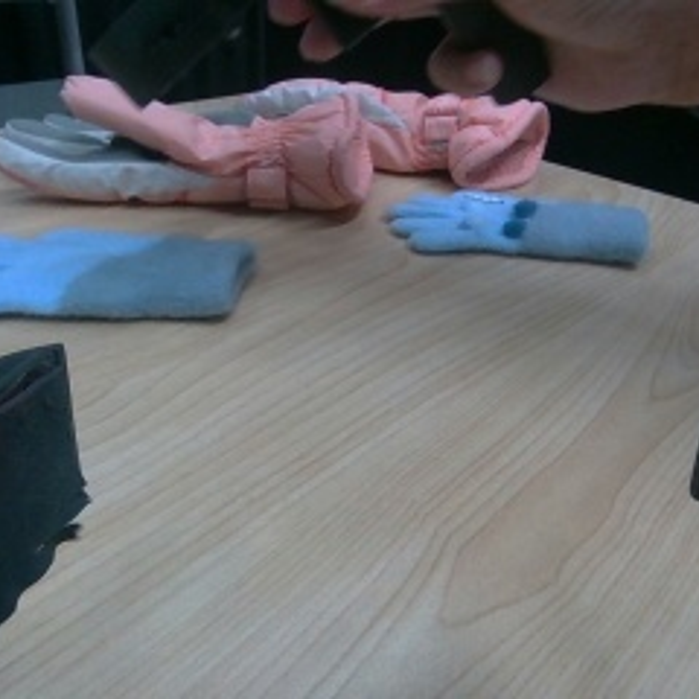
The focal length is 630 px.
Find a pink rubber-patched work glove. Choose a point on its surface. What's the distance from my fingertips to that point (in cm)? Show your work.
Where the fingertips would meet: at (380, 392), depth ≈ 11.4 cm
Pink rubber-patched work glove: at (473, 138), depth ≈ 38.4 cm
Forward = object depth − fingertip depth = 38.4 − 11.4 = 27.0 cm
Right of the fingertips ≈ 8.0 cm
Down from the fingertips ≈ -13.7 cm
Distance = √(forward² + right² + down²) = √(27.0² + 8.0² + (-13.7)²) = 31.3 cm
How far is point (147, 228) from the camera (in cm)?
32.7
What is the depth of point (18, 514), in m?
0.075
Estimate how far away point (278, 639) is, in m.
0.141
